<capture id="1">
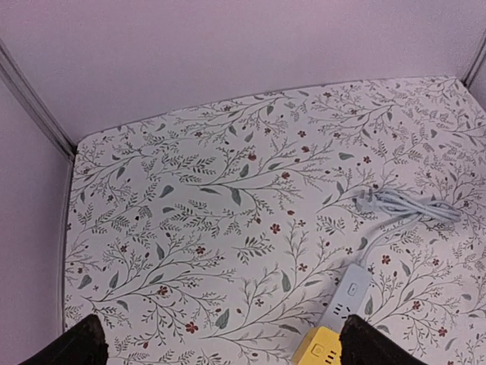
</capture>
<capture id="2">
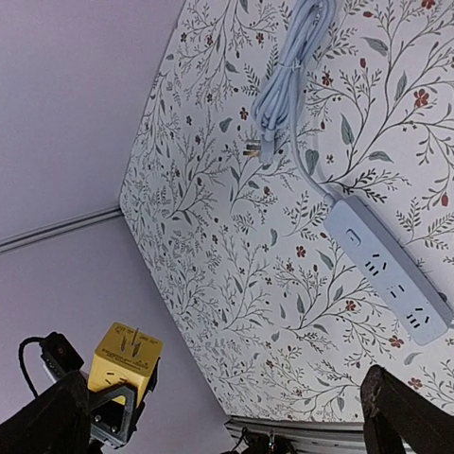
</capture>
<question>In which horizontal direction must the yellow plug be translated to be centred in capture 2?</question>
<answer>Right</answer>
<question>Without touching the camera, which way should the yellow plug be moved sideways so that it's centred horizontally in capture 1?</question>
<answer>Left</answer>
